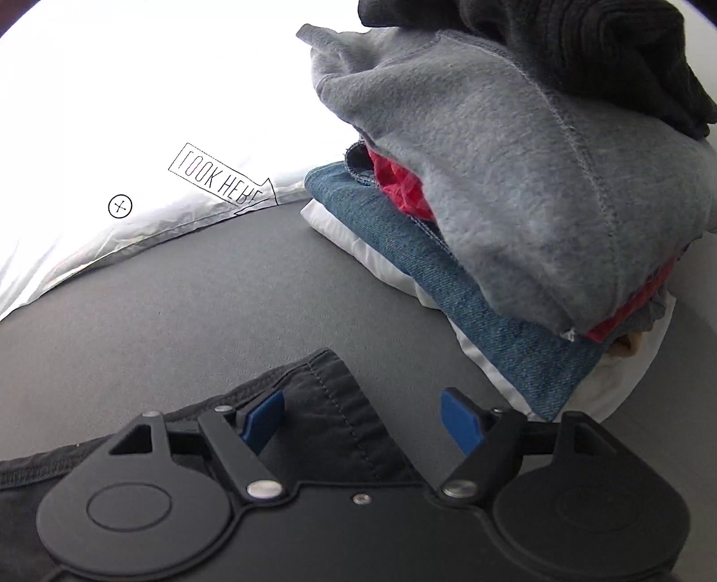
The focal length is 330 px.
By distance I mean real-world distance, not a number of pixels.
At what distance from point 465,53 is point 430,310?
181mm

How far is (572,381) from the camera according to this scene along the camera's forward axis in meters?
0.124

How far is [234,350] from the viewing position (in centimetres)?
20.8

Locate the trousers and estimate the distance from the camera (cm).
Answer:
(326, 403), 15.5 cm

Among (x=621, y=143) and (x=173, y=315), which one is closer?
(x=621, y=143)

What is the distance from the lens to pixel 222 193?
33.2 cm

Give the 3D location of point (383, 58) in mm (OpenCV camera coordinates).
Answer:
(9, -131, 137)

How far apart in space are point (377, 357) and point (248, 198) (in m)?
0.249

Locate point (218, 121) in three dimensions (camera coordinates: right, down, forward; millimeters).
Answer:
(-159, -203, 290)

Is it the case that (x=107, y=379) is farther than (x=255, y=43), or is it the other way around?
(x=255, y=43)

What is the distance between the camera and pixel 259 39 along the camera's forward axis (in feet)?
0.810

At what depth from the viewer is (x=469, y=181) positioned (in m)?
0.093

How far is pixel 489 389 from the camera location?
195mm

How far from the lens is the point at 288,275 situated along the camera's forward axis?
0.268m

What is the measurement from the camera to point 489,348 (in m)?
0.147

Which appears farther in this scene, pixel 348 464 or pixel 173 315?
pixel 173 315

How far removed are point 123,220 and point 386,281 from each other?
0.953 feet

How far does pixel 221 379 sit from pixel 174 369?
38mm
